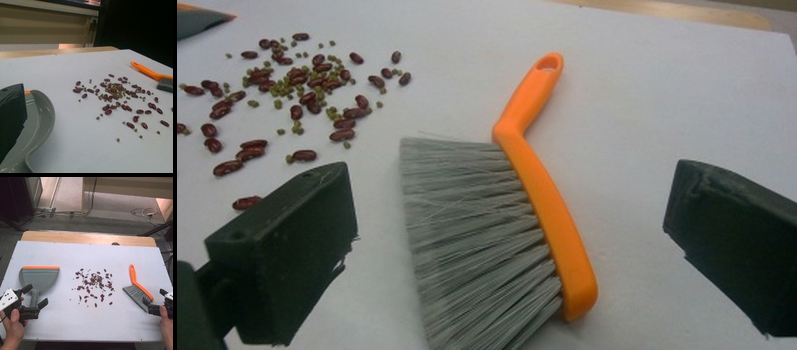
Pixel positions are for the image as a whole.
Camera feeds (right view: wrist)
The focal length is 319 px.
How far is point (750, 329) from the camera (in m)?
0.134
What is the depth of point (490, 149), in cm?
19.1
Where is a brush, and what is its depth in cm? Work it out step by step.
Position in the image: (499, 219)
Edge pixels: (405, 220), (560, 196)
Size in the image = √((560 - 405)² + (220 - 196)²) = 157 px
True size ≈ 8.2 cm
Distance = focal length × true size / size in the image = 319 × 8.2 / 157 = 16.7 cm
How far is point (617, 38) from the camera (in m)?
0.305
